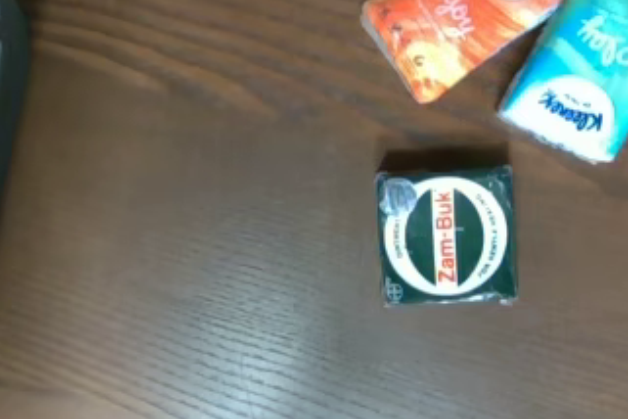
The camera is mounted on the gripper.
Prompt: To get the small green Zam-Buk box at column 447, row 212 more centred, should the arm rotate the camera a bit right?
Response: yes

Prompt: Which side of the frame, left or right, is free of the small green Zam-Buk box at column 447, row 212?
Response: left

